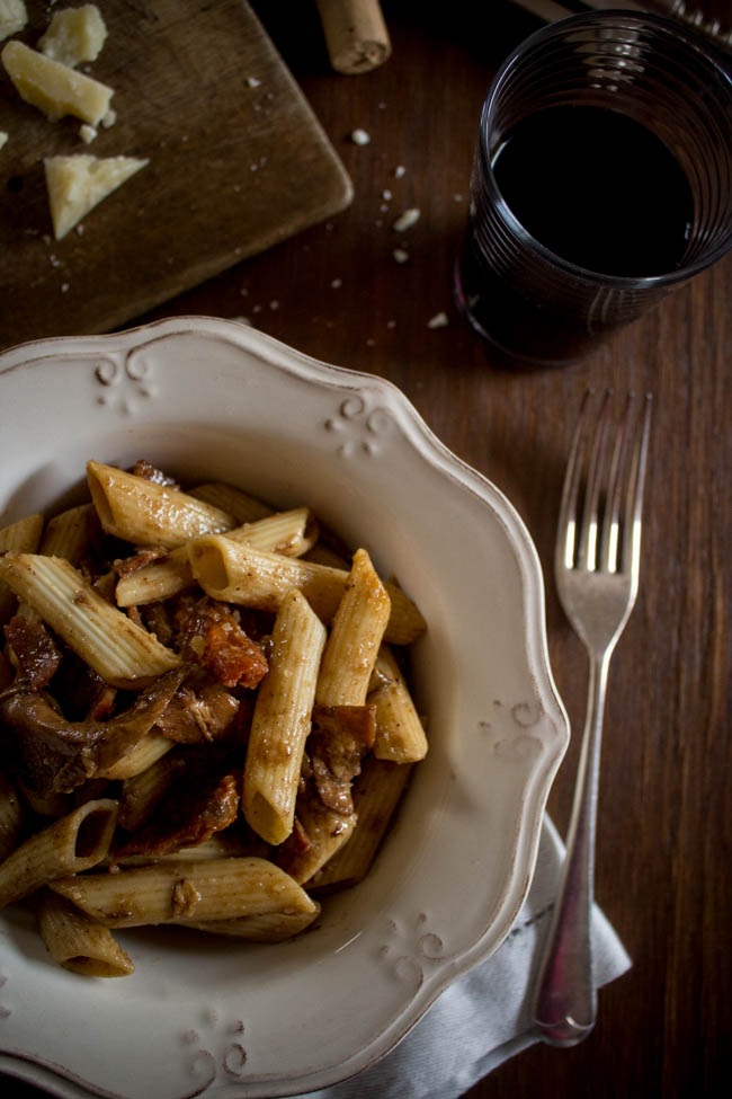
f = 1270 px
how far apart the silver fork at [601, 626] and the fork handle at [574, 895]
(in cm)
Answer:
7.2 centimetres.
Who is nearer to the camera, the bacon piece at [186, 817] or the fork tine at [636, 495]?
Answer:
The bacon piece.
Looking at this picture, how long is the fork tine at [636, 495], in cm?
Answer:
5.2 centimetres.
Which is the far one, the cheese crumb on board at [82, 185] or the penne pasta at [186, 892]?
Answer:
The cheese crumb on board.
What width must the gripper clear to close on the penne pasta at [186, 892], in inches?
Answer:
0.5 inches.
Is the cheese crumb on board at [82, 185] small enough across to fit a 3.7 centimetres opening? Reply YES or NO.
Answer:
YES.
